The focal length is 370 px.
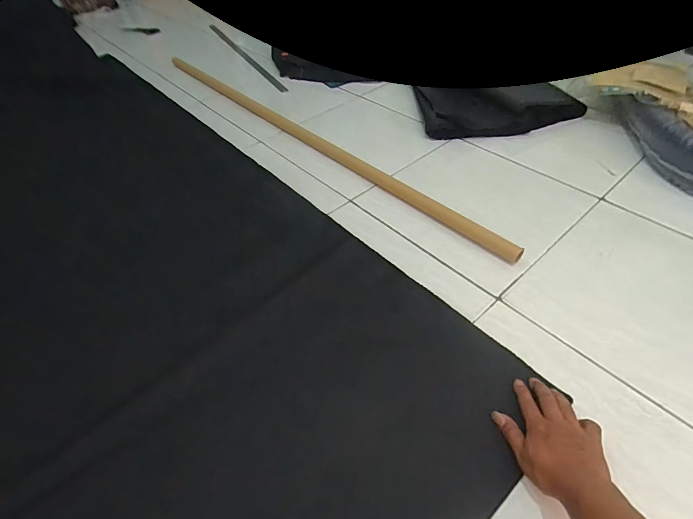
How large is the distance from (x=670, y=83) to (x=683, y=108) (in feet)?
0.385

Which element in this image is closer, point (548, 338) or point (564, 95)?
point (548, 338)

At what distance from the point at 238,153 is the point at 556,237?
0.796 meters

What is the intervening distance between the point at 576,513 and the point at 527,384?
0.191 metres

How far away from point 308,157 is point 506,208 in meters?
0.514

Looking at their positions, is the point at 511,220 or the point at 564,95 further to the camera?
the point at 564,95

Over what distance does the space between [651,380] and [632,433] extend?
9.9 cm

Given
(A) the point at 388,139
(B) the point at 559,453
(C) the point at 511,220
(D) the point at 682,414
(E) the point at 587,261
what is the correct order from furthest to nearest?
(A) the point at 388,139 → (C) the point at 511,220 → (E) the point at 587,261 → (D) the point at 682,414 → (B) the point at 559,453

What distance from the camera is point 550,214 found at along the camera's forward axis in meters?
0.799

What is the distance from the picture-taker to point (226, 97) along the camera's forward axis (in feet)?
4.156

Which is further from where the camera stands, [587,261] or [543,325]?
[587,261]

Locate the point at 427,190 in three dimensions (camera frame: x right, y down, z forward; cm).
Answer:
(19.2, -16.3, 87.3)

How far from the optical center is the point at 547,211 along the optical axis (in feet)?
2.646

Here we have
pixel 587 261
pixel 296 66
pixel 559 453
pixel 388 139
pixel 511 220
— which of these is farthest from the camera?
pixel 296 66

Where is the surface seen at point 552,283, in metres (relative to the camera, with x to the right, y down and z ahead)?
(0.377, 0.044, 0.677)

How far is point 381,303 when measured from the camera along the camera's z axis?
66.2 centimetres

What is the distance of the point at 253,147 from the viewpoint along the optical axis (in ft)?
3.355

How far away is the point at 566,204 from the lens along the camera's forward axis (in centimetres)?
81.2

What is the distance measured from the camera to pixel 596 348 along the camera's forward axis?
58.6 cm

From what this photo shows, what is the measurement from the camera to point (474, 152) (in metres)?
0.964

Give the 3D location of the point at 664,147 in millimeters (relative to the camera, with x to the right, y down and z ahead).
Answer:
(712, -250, 825)

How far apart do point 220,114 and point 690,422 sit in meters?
1.280

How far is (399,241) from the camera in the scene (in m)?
0.764
